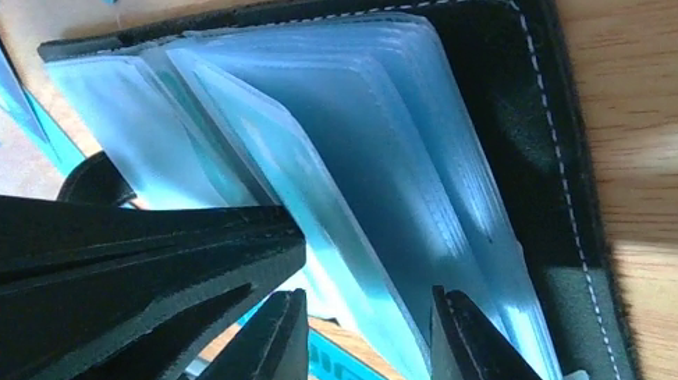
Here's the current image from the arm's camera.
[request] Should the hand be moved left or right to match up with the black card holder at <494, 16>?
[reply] right
